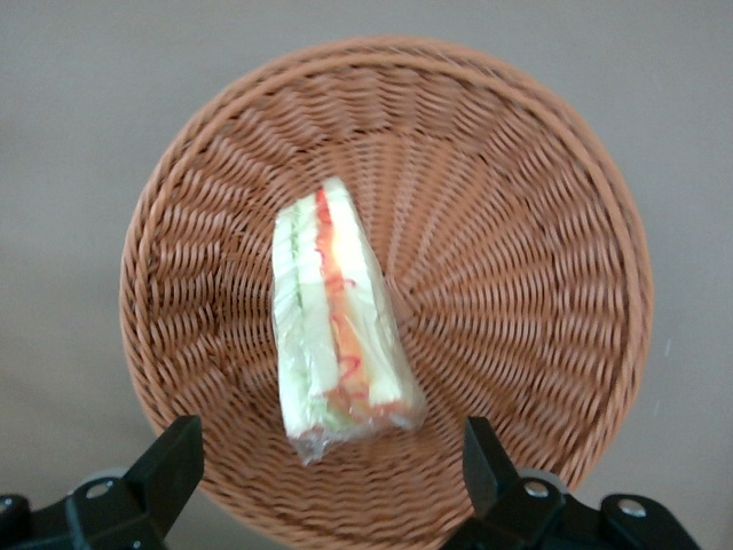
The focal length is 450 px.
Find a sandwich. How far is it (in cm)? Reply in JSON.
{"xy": [337, 328], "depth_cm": 18.6}
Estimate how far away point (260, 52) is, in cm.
28.3
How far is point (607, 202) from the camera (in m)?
0.235
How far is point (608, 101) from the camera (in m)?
0.283
